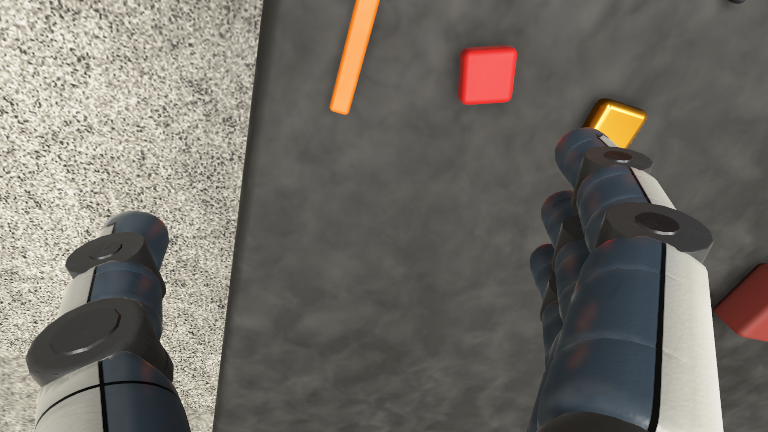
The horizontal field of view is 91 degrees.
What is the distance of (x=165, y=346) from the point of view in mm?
1611

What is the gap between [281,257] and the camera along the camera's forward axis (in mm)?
428

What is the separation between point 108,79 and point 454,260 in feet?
3.661

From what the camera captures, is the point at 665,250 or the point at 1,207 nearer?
the point at 665,250

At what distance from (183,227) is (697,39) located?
1385 millimetres

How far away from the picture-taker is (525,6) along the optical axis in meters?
0.308

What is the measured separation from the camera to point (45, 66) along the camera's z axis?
39.96 inches

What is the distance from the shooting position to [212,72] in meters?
1.047

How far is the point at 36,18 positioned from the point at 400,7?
115.3 cm

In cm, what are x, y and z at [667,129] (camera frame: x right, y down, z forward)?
(28.0, -8.5, 37.3)

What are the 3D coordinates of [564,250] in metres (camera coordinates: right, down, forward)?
(0.052, 0.010, 0.109)

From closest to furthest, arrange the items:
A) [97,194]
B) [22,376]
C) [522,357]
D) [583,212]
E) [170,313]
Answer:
[583,212]
[522,357]
[97,194]
[170,313]
[22,376]

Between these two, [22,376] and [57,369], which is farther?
[22,376]

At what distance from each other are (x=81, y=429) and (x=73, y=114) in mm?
1363

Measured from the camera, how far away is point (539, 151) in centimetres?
37.8

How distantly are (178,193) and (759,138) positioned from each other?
53.30 inches

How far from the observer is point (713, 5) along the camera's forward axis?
0.316 metres

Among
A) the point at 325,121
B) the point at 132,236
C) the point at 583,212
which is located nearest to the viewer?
the point at 583,212

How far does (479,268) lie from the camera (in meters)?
0.455

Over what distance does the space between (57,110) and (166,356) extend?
135.7 cm

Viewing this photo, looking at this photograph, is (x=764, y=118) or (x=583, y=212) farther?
(x=764, y=118)

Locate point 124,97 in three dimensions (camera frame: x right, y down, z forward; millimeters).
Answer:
(-733, -335, 1069)

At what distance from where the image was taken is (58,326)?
0.082 m
